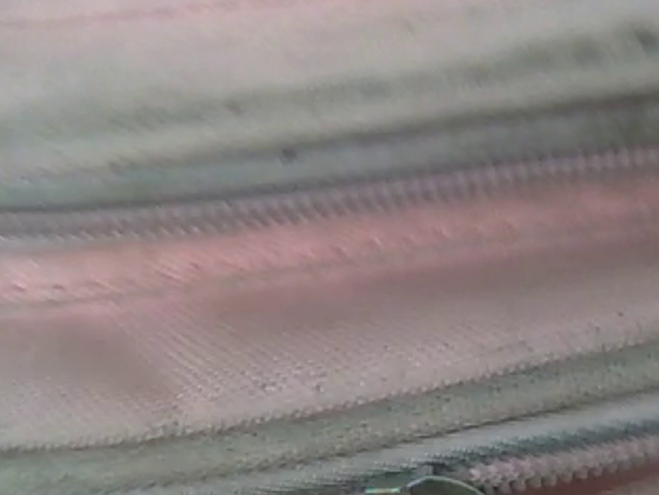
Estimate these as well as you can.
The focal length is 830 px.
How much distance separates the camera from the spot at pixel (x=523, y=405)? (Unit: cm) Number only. 9.7
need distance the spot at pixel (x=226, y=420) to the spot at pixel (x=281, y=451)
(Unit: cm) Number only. 0.8
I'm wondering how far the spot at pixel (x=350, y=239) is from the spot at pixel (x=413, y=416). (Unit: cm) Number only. 2.6
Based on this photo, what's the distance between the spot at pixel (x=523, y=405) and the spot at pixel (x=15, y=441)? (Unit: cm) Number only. 6.6
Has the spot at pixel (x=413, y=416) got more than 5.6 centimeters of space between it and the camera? Yes
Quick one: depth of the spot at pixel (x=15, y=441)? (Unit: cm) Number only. 11.2
